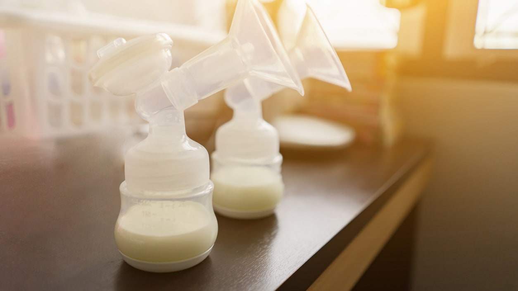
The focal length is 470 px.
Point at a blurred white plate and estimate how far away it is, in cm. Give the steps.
Pixel: (312, 132)
Edge pixels: (272, 123), (354, 138)
Apparent size = sqrt((354 - 272)^2 + (138 - 123)^2) = 83 px
Physical size ≈ 12.0 cm
Depth = focal length * physical size / apparent size = 470 * 12.0 / 83 = 68.0 cm
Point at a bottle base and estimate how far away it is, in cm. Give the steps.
Pixel: (167, 264)
Edge pixels: (125, 261), (206, 257)
Apparent size = sqrt((206 - 125)^2 + (261 - 257)^2) = 81 px
Physical size ≈ 5.6 cm
Depth = focal length * physical size / apparent size = 470 * 5.6 / 81 = 32.5 cm
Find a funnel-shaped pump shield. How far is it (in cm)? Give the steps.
Pixel: (317, 54)
Edge pixels: (302, 22), (350, 91)
Apparent size = sqrt((350 - 302)^2 + (91 - 22)^2) = 84 px
Physical size ≈ 6.9 cm
Depth = focal length * physical size / apparent size = 470 * 6.9 / 84 = 38.6 cm
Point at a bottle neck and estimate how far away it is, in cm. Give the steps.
Pixel: (167, 126)
Edge pixels: (149, 128), (185, 124)
Apparent size = sqrt((185 - 149)^2 + (128 - 124)^2) = 36 px
Physical size ≈ 2.5 cm
Depth = focal length * physical size / apparent size = 470 * 2.5 / 36 = 32.6 cm
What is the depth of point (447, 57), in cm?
78.1
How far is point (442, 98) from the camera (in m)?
0.767
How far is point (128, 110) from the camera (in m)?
0.585
